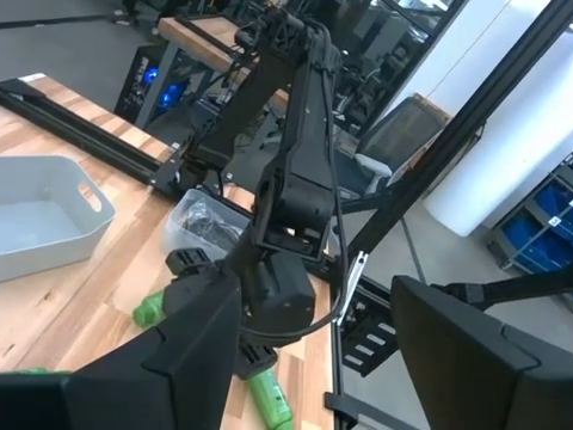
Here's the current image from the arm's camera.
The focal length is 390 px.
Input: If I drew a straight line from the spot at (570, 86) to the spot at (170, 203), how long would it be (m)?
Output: Approx. 4.35m
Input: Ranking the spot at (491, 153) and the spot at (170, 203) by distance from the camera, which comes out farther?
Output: The spot at (491, 153)
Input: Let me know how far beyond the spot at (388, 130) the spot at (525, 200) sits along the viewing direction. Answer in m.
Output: Approx. 1.78m
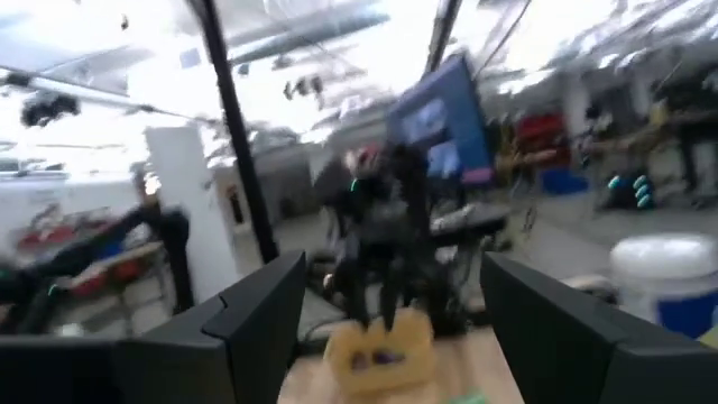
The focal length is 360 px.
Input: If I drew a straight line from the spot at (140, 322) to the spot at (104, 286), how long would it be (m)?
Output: Approx. 0.84m
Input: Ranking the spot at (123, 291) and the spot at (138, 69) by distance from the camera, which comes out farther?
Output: The spot at (123, 291)
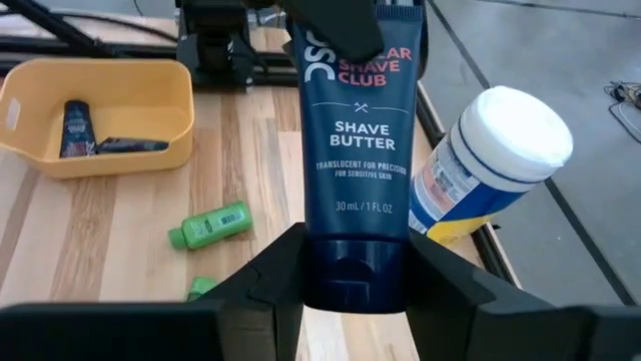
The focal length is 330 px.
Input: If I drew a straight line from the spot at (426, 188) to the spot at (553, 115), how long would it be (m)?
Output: Approx. 0.15m
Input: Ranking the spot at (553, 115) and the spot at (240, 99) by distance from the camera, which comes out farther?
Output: The spot at (240, 99)
